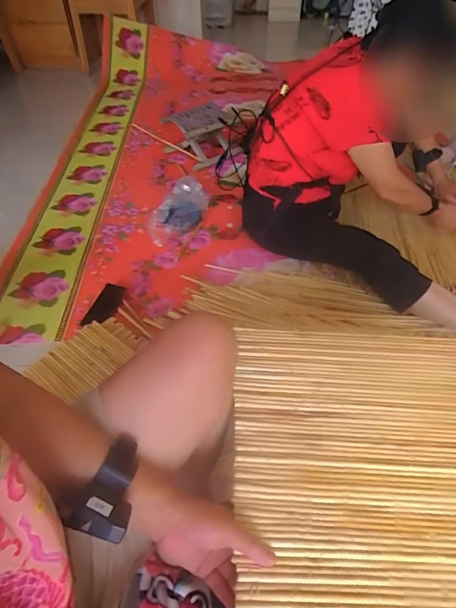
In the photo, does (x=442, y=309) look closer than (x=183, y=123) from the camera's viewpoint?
Yes

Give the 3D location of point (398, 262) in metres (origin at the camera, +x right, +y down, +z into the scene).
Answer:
(0.470, -0.114, 1.074)

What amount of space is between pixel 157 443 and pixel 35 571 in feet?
0.600

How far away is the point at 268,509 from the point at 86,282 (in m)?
0.986

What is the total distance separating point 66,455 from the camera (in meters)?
0.395

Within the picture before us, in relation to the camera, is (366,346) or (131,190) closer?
(366,346)

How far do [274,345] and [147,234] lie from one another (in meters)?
0.847

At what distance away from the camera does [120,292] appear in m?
1.168

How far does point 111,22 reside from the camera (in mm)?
2259

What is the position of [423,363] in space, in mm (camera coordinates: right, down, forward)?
(321, 98, 638)

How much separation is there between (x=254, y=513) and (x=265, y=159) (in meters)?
0.960

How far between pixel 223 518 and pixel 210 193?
130.1 centimetres

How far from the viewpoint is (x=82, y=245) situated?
1338 mm

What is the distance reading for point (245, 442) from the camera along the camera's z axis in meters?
0.516

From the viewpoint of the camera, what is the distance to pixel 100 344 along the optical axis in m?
1.022

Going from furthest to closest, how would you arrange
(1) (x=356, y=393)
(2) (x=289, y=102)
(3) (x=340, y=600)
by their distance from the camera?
(2) (x=289, y=102) > (1) (x=356, y=393) > (3) (x=340, y=600)

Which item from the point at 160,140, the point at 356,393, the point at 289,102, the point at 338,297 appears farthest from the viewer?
the point at 160,140

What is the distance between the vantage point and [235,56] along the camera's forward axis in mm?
2434

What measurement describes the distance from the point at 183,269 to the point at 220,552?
89.8 cm

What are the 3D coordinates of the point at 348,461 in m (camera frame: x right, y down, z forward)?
(0.158, 0.206, 0.508)

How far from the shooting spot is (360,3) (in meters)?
1.797

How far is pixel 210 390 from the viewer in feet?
1.576

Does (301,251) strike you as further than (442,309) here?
Yes
